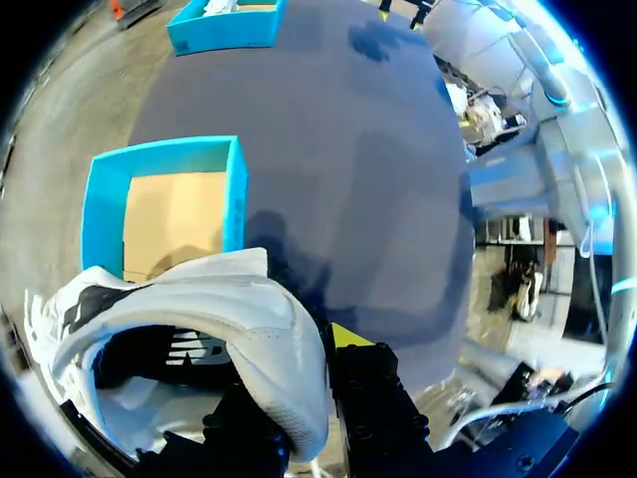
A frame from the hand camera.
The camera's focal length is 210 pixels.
### Depth comparison between the point at [473, 305] and the point at [396, 179]: which is farther?
point at [473, 305]

### Find the distance between the point at [417, 205] and the camera. Give it in centimeters.
46.9

### What's the camera's distance to the point at [447, 231], in centimeters?
49.3

### Tell me which of the point at [323, 299] and the point at [456, 93] is more distant from the lens.
point at [456, 93]

### Checking: how far is the point at [429, 326] from the point at [456, 93], in centimeters?
211.0

